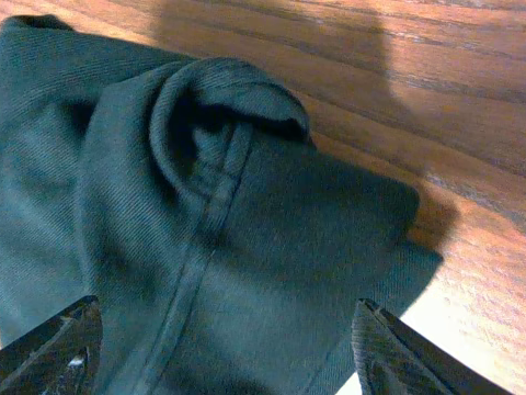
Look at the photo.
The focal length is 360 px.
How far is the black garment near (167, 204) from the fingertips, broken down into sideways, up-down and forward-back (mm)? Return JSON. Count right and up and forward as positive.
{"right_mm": -23, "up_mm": 12, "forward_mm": 50}

